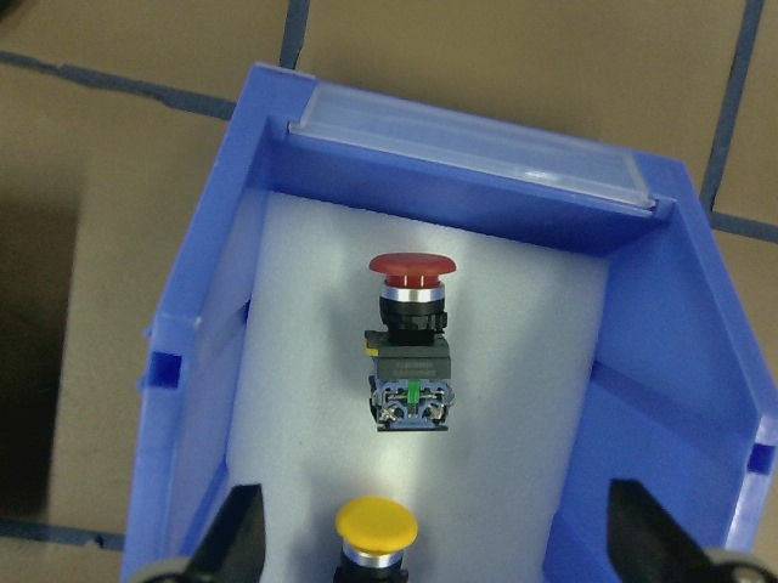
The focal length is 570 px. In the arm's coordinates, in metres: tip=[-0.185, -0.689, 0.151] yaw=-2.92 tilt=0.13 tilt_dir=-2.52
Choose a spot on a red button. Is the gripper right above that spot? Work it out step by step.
Red button: at (406, 270)
Going straight down, the gripper lands at: (395, 410)
Gap right in the image ≈ 0.005 m
Gap up in the image ≈ 0.061 m
Image right, in the arm's axes = (cos(yaw), sin(yaw)) = (cos(-2.92), sin(-2.92)) = (-0.976, -0.220)
Image up, in the arm's axes = (-sin(yaw), cos(yaw)) = (0.220, -0.976)
Move = gap right × image right + gap up × image up = 0.005 × (-0.976, -0.220) + 0.061 × (0.220, -0.976) = (0.009, -0.061) m
Goal = tip + move = (-0.185, -0.689) + (0.009, -0.061) = (-0.176, -0.750) m
Distance to move = √(0.009² + (-0.061)²) = 0.062 m
Lined up (within 0.02 m)? 0.062 ≥ 0.02, so no
